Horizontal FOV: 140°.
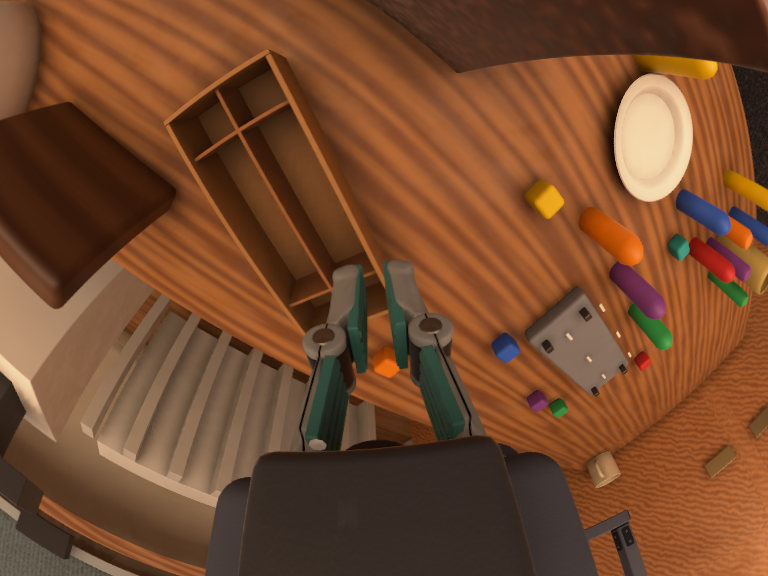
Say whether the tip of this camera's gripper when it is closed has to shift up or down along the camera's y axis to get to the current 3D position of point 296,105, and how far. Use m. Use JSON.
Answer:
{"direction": "up", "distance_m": 0.120}

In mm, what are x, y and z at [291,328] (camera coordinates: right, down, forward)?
(-101, 44, 332)

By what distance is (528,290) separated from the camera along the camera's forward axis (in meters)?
0.324

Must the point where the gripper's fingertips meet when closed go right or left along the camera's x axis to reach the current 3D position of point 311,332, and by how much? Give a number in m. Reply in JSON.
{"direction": "left", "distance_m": 0.021}

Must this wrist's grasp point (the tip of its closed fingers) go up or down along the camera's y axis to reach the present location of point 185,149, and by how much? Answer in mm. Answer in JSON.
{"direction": "up", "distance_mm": 104}

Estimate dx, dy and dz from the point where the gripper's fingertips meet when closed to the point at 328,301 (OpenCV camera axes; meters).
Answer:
(-0.052, 0.007, 0.173)

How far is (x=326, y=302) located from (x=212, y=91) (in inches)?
8.56

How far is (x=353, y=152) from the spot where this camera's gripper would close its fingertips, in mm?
152

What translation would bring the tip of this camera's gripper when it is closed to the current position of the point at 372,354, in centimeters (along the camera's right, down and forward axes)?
(-1.0, 7.1, 22.5)

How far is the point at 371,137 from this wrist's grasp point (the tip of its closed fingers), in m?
0.155

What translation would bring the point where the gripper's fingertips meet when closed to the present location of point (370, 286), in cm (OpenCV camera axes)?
(-1.0, -0.8, 16.4)

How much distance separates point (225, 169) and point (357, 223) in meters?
0.124

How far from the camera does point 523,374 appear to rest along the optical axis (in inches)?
16.14

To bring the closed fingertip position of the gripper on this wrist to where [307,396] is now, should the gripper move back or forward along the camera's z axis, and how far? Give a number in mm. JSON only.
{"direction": "back", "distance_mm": 53}

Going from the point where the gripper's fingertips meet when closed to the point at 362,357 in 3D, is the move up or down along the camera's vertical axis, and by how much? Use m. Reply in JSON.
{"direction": "down", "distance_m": 0.019}

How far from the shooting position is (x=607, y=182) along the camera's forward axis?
0.254m

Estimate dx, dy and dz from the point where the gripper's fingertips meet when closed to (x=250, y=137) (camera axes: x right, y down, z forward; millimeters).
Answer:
(-91, -113, 54)

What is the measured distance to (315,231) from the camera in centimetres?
26.3

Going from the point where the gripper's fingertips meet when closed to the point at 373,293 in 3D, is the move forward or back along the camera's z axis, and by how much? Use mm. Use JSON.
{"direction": "forward", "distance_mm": 153}

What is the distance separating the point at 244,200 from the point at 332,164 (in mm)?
90
